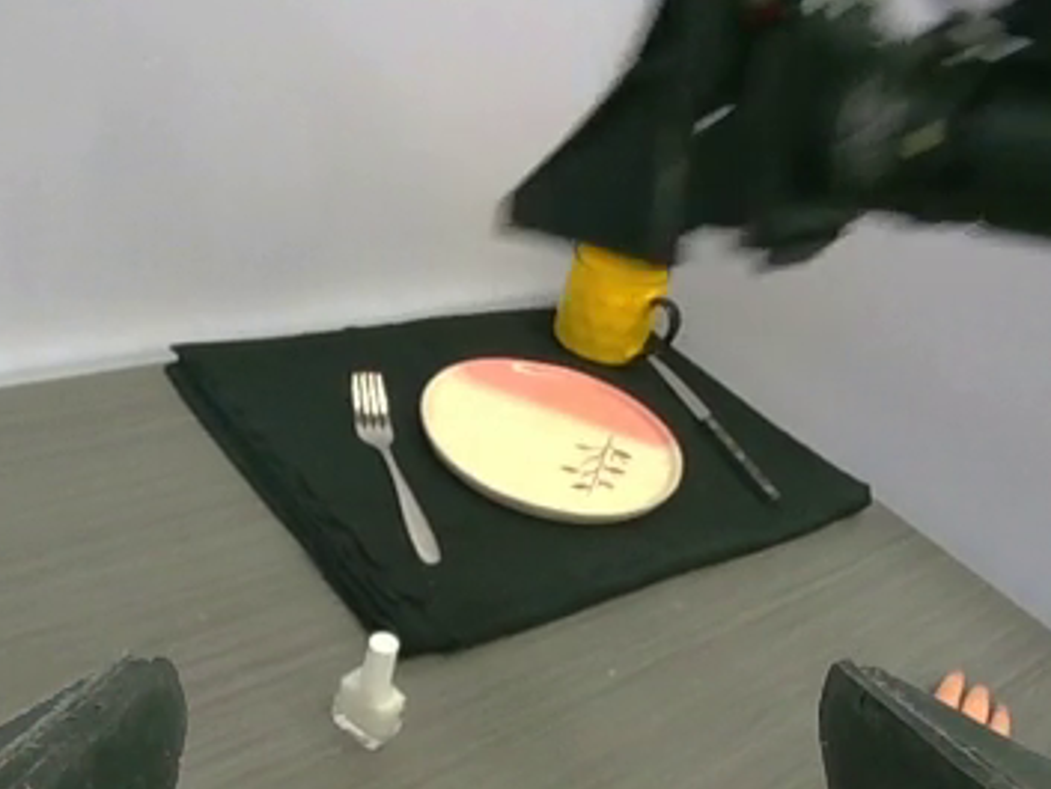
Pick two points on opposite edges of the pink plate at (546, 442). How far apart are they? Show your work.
Physical span ~ 20.5 cm
Opposite edges: (423, 404), (681, 478)
Span in pixels = sqrt((681 - 423)**2 + (478 - 404)**2) = 268 px
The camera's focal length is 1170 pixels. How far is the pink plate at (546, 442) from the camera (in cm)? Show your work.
Distance = focal length * physical span / span in pixels = 1170 * 20.5 / 268 = 89.5 cm
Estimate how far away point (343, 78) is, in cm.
87.3
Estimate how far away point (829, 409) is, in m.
1.058
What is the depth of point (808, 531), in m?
0.912
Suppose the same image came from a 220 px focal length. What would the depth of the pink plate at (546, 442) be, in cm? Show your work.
Distance = focal length * physical span / span in pixels = 220 * 20.5 / 268 = 16.8 cm
